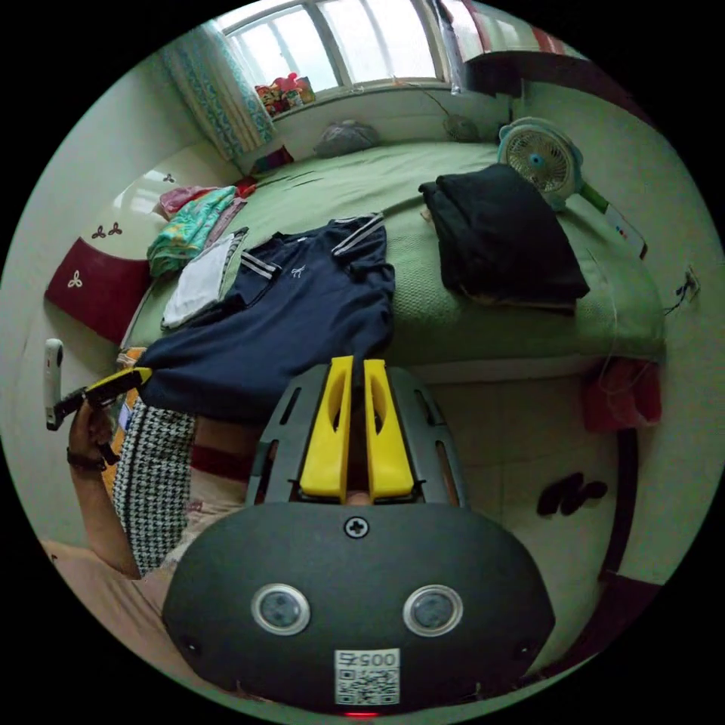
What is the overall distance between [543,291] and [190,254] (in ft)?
3.828

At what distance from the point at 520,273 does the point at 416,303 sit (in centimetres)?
18.4

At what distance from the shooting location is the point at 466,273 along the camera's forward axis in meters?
0.279

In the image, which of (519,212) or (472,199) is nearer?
(519,212)

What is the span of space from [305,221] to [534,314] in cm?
67.2

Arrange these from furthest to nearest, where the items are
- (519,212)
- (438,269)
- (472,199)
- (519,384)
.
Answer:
(519,384) → (438,269) → (472,199) → (519,212)

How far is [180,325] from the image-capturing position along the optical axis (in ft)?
1.691

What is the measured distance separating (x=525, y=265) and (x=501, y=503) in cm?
74.5

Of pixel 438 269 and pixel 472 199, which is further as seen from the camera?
pixel 438 269

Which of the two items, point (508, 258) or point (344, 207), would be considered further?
point (344, 207)

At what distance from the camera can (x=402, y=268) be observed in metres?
0.396

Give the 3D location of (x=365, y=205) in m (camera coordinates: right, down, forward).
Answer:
(0.004, -0.492, 0.536)

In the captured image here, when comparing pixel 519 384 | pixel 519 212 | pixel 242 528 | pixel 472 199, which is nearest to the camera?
pixel 242 528

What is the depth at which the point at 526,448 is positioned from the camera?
60.0cm

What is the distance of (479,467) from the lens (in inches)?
24.72

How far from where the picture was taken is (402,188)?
21.33 inches

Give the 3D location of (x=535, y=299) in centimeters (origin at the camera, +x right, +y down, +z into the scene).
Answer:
(27.9, -11.0, 26.8)

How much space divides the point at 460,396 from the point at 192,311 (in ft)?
3.155

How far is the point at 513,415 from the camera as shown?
2.155 ft

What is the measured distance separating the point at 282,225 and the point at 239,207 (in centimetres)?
64.2

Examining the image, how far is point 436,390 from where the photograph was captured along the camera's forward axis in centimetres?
76.3

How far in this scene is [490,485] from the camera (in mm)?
593

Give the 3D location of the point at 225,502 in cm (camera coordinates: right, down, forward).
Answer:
(-22.6, 22.0, 25.6)
